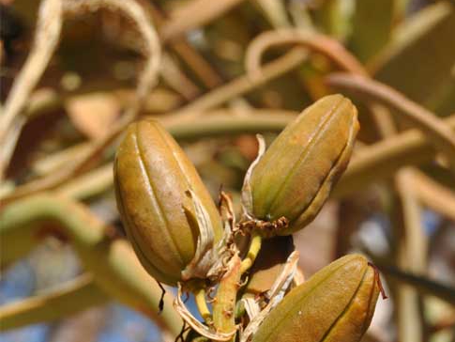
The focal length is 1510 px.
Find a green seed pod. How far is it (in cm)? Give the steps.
Pixel: (164, 206)
Edges: (134, 123), (190, 277)
Size in pixels = √((190 − 134)² + (277 − 123)²) = 164 px
True size ≈ 3.1 cm
Distance from the camera = focal length × true size / size in pixels = 1510 × 3.1 / 164 = 28.5 cm
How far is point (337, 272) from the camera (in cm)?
26.4
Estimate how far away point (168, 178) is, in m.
0.284
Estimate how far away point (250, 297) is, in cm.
28.7
